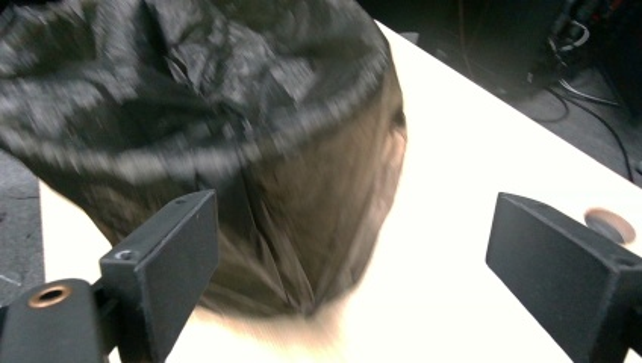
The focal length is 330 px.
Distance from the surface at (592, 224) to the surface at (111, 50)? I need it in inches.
18.6 in
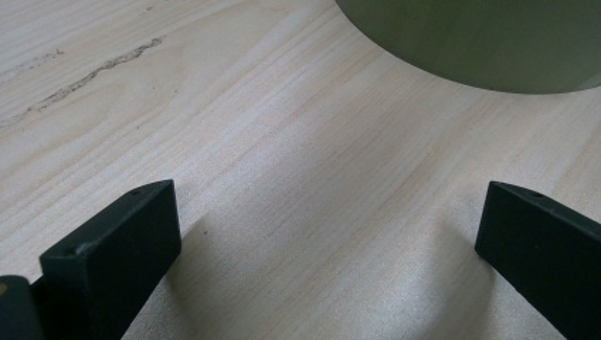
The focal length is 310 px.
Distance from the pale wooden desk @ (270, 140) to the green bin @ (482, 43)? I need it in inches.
3.3 in
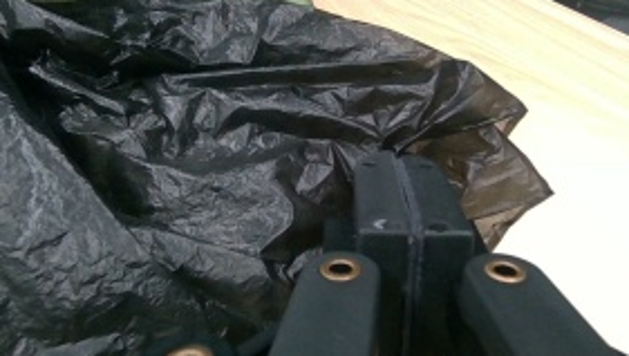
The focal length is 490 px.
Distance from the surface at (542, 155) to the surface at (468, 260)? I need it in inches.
11.8 in
